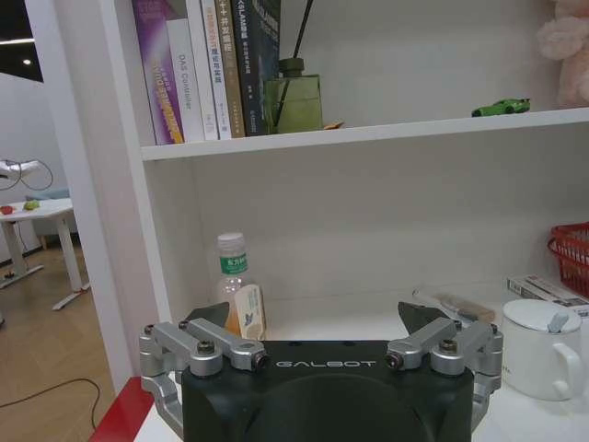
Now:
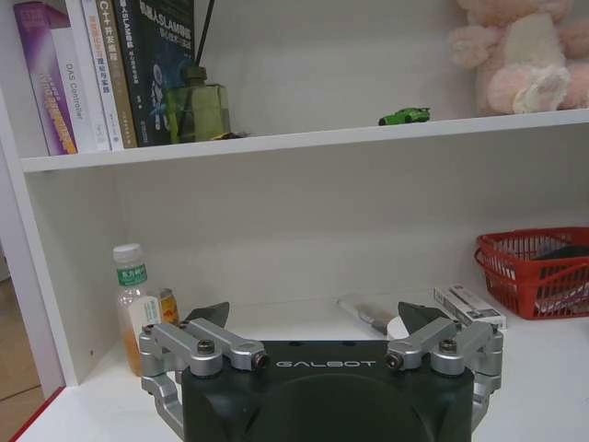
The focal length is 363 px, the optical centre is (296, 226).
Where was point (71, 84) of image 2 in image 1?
[182, 74]
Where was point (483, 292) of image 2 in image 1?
[558, 282]
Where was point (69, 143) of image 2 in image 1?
[176, 132]
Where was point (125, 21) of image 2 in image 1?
[241, 12]
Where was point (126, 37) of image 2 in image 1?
[241, 28]
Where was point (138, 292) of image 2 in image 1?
[239, 280]
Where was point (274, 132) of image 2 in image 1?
[354, 124]
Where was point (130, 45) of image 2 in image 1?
[244, 36]
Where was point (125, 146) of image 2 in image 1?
[233, 136]
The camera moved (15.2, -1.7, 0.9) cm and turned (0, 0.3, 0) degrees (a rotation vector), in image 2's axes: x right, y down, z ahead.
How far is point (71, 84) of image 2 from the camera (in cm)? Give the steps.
Match in image 1: (182, 74)
Lens distortion: small
Without the rotation = (182, 74) rotated by (0, -0.3, 0) degrees = (180, 74)
Disparity in x = 180 - 71 = 109 px
Pixels from centre = 180 - 296 = -116 px
Depth = (focal length * move right - pixels from centre * move ahead) / disparity = (363 * 15.2 - (-116) * 0.9) / 109 = (5517.6 - (-104.4)) / 109 = 5622 / 109 = 51.6 cm
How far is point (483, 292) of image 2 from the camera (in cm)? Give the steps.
Match in image 1: (558, 282)
Lens distortion: small
Without the rotation = (558, 282) rotated by (0, -0.3, 0) degrees = (555, 282)
Disparity in x = 555 - 483 = 72 px
Pixels from centre = 555 - 296 = 259 px
Depth = (focal length * move right - pixels from centre * move ahead) / disparity = (363 * 15.2 - 259 * 0.9) / 72 = (5517.6 - 233.1) / 72 = 5284.5 / 72 = 73.4 cm
